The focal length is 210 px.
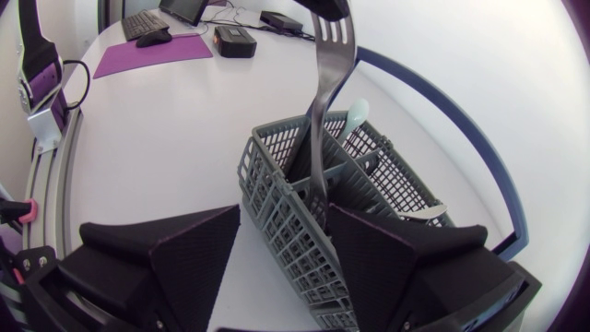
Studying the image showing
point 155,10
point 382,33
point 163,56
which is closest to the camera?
point 163,56

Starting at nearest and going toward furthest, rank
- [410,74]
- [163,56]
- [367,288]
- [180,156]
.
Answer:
[367,288], [410,74], [180,156], [163,56]

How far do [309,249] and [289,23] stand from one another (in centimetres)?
97.4

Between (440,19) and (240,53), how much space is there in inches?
25.52

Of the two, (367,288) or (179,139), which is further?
(179,139)

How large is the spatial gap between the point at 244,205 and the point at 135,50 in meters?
0.60

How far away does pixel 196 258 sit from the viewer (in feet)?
0.20

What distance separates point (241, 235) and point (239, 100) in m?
0.27

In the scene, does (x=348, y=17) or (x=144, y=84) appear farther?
(x=144, y=84)

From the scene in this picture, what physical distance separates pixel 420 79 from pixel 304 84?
1.439ft

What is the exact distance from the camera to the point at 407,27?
1.755 ft

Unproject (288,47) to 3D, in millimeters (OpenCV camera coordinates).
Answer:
(6, -407, 717)

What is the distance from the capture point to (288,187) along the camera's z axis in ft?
0.51

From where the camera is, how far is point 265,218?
207 millimetres

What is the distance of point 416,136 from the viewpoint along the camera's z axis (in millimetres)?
539

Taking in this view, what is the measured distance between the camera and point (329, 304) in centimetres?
15.2

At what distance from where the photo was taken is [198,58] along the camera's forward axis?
1.607ft

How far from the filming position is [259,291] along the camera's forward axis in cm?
19.1

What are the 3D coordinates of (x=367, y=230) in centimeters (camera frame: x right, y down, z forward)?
(3.0, 2.8, 7.0)

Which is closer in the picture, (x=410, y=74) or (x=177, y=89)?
(x=410, y=74)

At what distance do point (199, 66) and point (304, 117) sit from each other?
15.22 inches

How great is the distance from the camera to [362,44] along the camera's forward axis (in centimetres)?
71.4

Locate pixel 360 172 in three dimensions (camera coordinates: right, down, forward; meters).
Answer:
(0.069, 0.016, 0.186)
